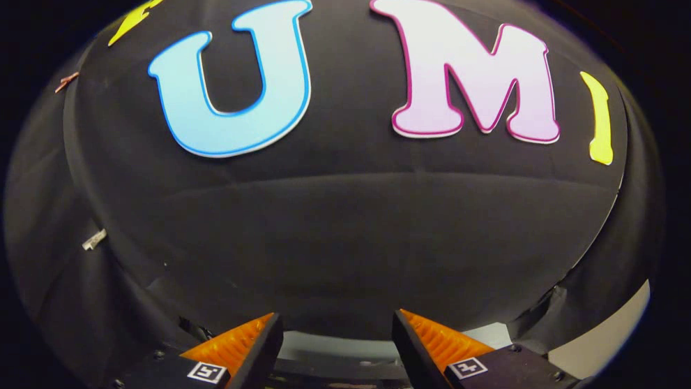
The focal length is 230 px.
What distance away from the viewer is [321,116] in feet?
1.154

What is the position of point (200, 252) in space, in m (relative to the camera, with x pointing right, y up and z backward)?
(-0.384, -0.165, -0.485)

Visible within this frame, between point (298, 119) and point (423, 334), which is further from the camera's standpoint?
point (298, 119)

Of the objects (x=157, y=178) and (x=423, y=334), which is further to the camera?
(x=157, y=178)

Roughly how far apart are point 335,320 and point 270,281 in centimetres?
21.8

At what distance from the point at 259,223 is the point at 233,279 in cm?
23.3

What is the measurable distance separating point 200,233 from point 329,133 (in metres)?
0.408

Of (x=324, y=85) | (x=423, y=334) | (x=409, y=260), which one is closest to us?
(x=423, y=334)

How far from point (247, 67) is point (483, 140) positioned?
44.2 cm

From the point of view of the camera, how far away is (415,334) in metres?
0.097

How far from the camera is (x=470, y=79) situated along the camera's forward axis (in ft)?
0.955

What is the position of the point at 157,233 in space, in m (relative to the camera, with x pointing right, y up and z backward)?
(-0.555, -0.113, -0.480)

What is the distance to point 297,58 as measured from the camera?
0.295 metres

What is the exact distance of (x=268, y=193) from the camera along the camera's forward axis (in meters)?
0.417

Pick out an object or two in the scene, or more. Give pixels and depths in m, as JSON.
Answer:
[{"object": "black cloth wall", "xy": [332, 242], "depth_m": 0.448}]

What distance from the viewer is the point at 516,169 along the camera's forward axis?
0.366 meters

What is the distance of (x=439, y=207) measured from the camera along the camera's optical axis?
410 millimetres

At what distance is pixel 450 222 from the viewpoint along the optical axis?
42.0 centimetres
